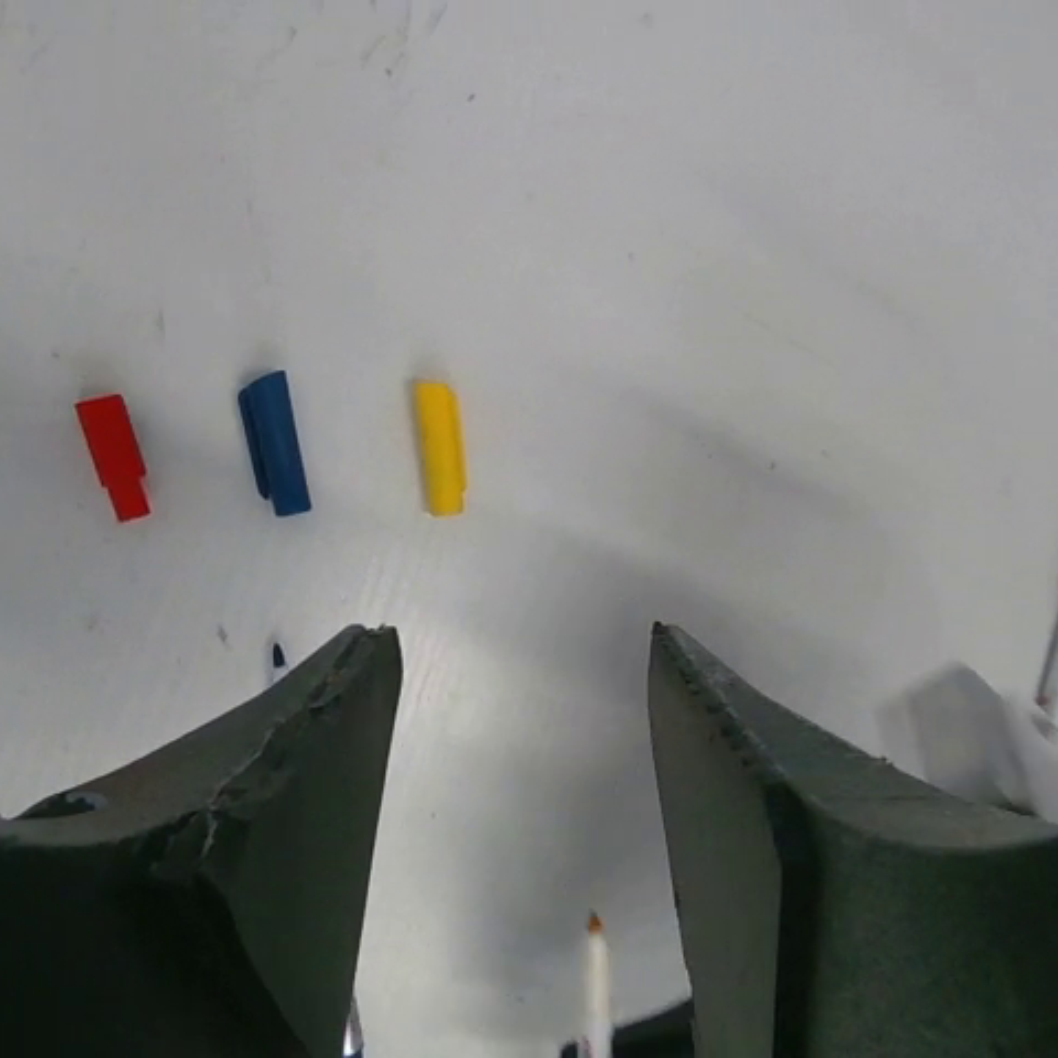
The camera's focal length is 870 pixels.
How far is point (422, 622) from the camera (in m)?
0.28
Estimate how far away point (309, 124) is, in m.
0.26
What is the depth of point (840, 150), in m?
0.34
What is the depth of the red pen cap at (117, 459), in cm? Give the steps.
Physical span ≈ 3.3 cm
Edges: (97, 398), (137, 517)
Span in the image = √((137 - 97)² + (517 - 398)²) = 126 px
Distance from the camera = focal length × physical span / span in the image = 870 × 3.3 / 126 = 22.8 cm
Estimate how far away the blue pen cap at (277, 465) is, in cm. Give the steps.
Physical span ≈ 4.0 cm
Edges: (260, 378), (287, 514)
Span in the image = √((287 - 260)² + (514 - 378)²) = 139 px
Distance from the camera = focal length × physical span / span in the image = 870 × 4.0 / 139 = 25.0 cm
